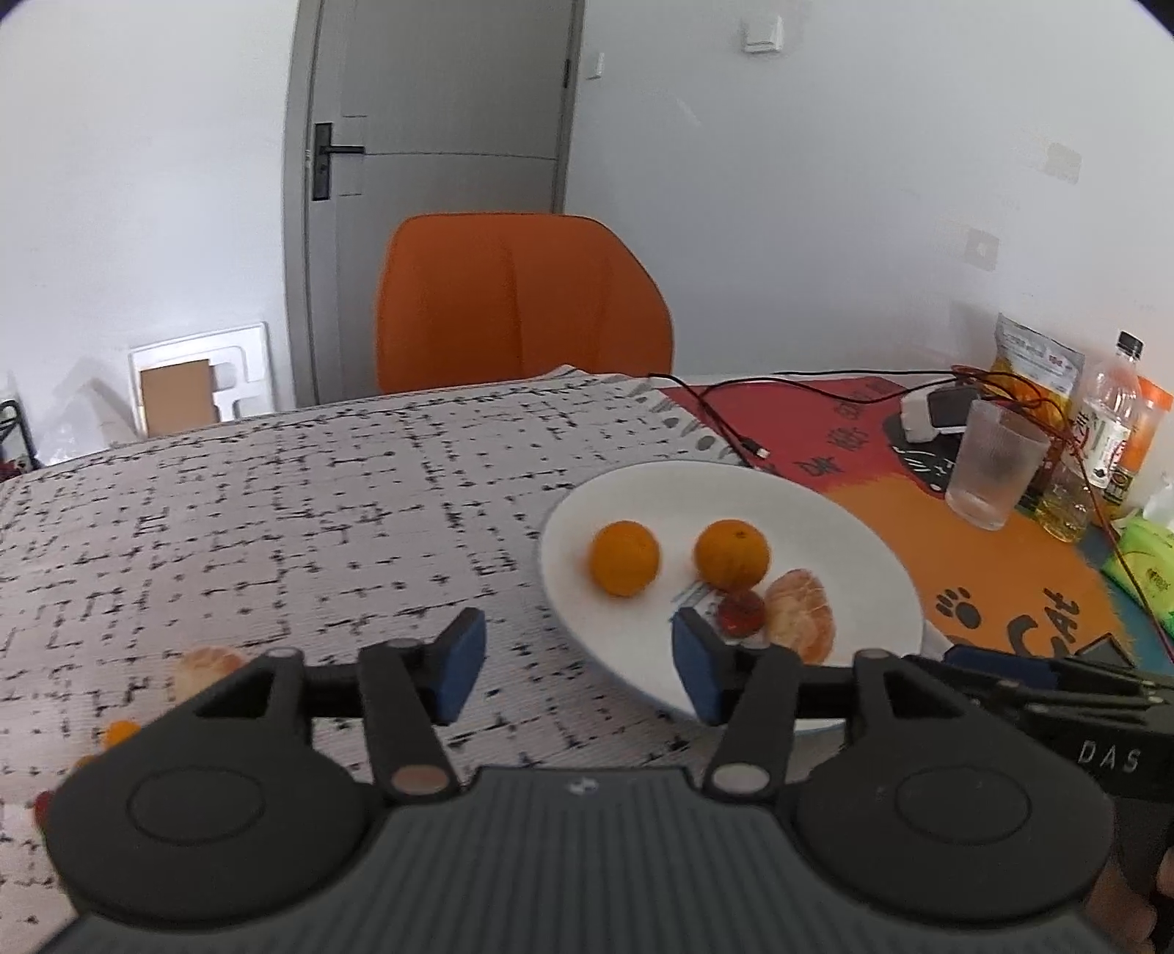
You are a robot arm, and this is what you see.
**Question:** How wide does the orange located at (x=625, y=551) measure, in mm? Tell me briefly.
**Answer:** About 39 millimetres, judging by the image.

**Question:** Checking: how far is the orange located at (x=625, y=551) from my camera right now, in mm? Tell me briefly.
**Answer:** Approximately 277 millimetres.

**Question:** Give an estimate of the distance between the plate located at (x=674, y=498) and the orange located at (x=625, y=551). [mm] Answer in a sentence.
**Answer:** I'd say 78 millimetres.

